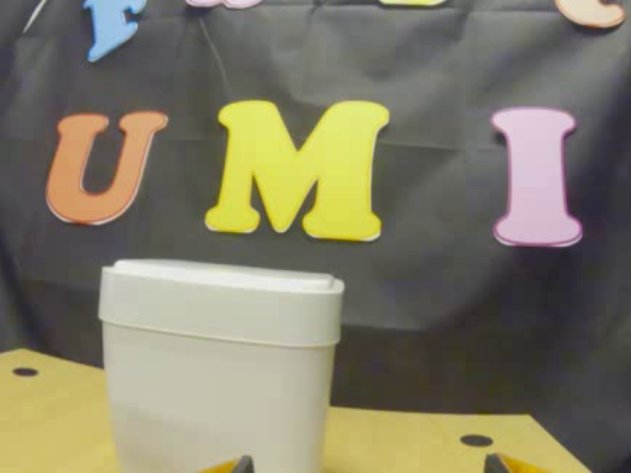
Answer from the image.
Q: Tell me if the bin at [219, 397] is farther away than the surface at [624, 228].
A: no
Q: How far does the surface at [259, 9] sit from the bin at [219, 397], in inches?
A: 39.6 in
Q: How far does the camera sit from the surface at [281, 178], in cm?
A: 92.1 cm
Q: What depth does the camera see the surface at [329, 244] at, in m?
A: 0.887 m
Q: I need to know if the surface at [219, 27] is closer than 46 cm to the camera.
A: no
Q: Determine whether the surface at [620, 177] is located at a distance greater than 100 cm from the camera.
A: no
